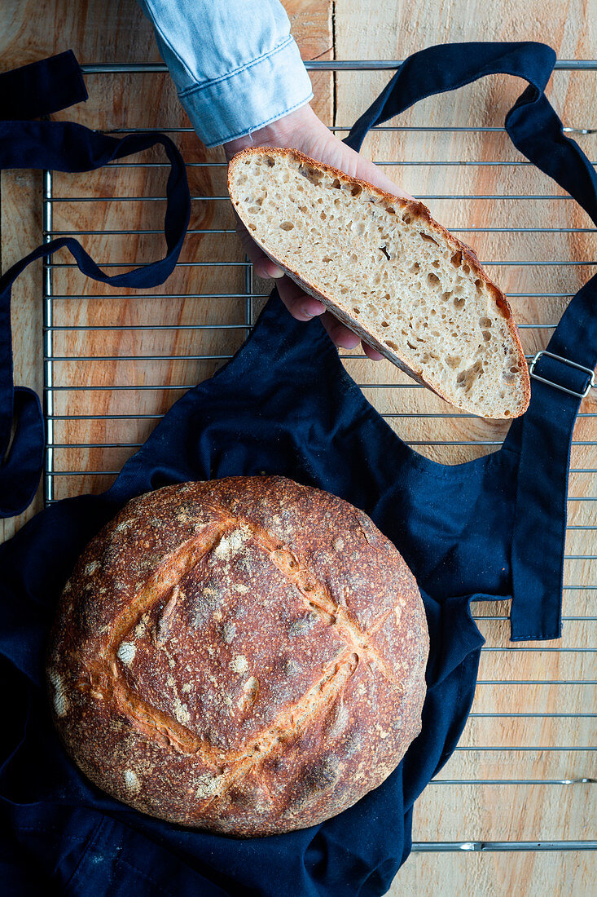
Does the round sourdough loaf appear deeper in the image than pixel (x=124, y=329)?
no
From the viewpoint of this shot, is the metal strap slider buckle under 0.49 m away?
no
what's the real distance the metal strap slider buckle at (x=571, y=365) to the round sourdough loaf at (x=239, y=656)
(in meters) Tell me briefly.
That's roughly 0.292 m.
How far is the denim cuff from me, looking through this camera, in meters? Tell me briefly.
The denim cuff sits about 0.574 m away.
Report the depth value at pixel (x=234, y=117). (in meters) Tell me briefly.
I'd say 0.581 m.
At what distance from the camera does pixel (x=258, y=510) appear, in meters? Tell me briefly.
It's about 0.564 m away.
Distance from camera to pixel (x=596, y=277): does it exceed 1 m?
no
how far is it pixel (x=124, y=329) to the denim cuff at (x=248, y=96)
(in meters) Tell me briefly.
Estimated: 0.174 m.
